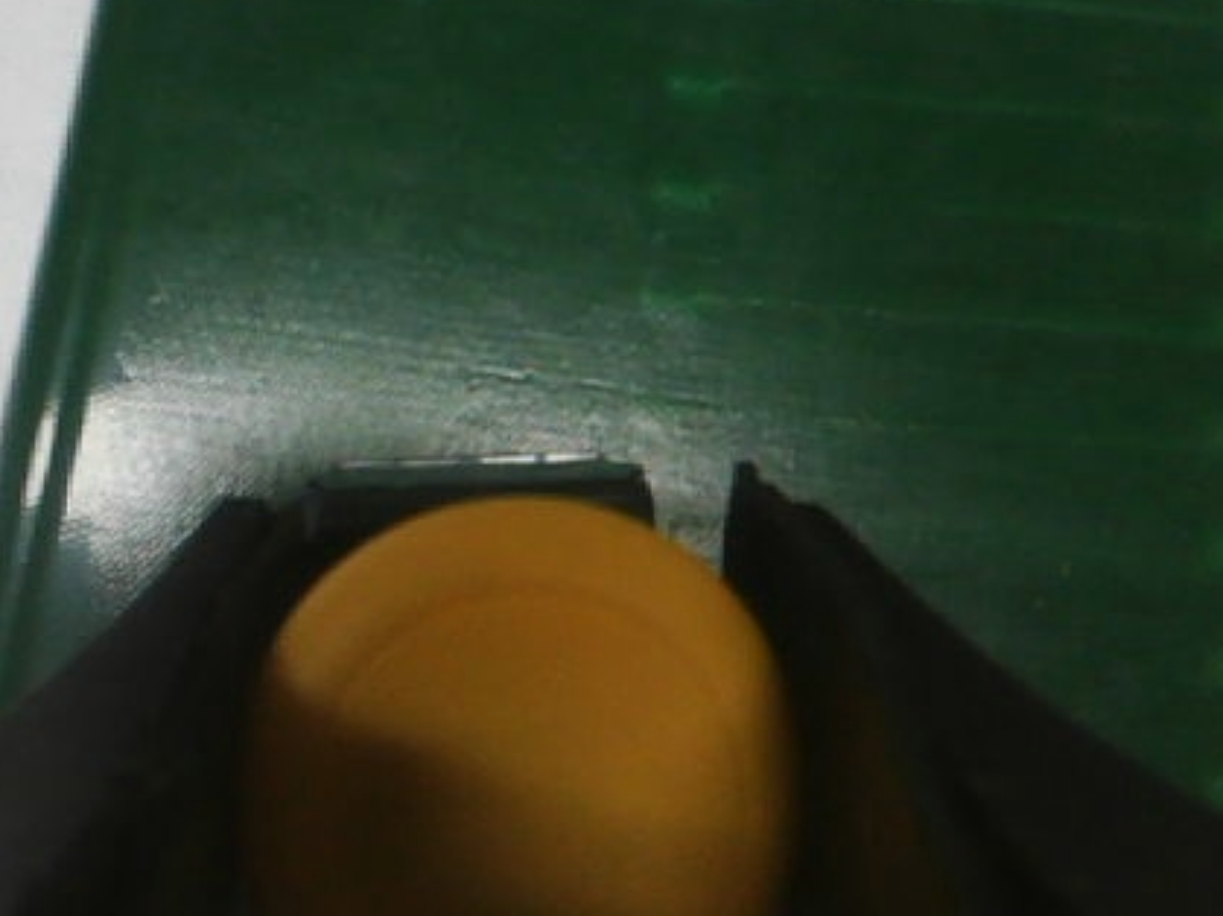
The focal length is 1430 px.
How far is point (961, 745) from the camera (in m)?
0.083
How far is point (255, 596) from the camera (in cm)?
10.8
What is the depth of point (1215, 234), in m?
0.195
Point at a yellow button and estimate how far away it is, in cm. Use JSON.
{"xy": [521, 812], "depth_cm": 9.5}
